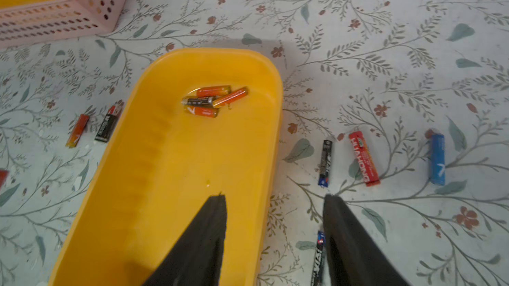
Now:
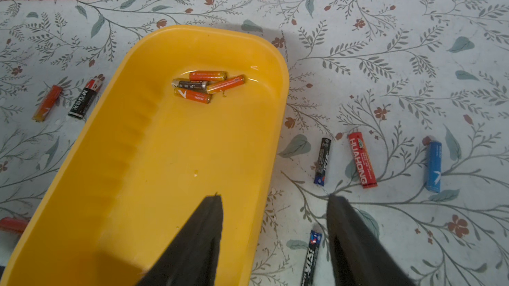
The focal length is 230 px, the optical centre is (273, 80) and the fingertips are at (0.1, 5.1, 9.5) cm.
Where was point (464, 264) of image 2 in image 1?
[476, 257]
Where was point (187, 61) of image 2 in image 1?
[193, 79]
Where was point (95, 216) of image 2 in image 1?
[122, 229]
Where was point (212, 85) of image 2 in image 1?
[217, 99]
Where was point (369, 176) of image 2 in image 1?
[371, 174]
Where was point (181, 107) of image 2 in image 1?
[191, 123]
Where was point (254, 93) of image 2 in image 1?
[256, 103]
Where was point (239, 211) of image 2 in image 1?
[244, 215]
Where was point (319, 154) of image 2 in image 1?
[321, 156]
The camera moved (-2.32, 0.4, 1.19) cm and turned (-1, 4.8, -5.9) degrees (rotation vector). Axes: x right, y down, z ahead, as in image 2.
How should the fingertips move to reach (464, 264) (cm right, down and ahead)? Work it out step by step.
Match in image 1: (476, 257)
Lens distortion: small
Corrected for the turn = (476, 257) rotated by (1, -4.8, 5.9) degrees = (425, 257)
Shift in x = 425 − 464 = -39 px
Pixels from centre = 425 − 273 = 152 px
Depth = (focal length × move right − pixels from centre × move ahead) / shift = (230 × (-2.32) − 152 × 1.19) / (-39) = (-533.6 − 180.88) / (-39) = -714.48 / (-39) = 18.3 cm
Right of the camera ≈ 15.3 cm
Down from the camera ≈ 13.8 cm
From the fingertips = (right, down, depth) − fingertips = (15.3, 13.8, 18.3) − (0.1, 5.1, 9.5) = (15.2, 8.7, 8.8) cm
Is that point where the fingertips would close? no
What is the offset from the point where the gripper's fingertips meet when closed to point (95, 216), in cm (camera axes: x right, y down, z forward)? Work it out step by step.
Match in image 1: (122, 229)
Lens distortion: small, but non-square pixels can throw off triangulation
Estimated depth ≈ 19.9 cm
Right of the camera ≈ -15.5 cm
Down from the camera ≈ 11.1 cm
From the fingertips = (right, down, depth) − fingertips = (-15.5, 11.1, 19.9) − (0.1, 5.1, 9.5) = (-15.6, 6.0, 10.4) cm
Is that point where the fingertips would close? no
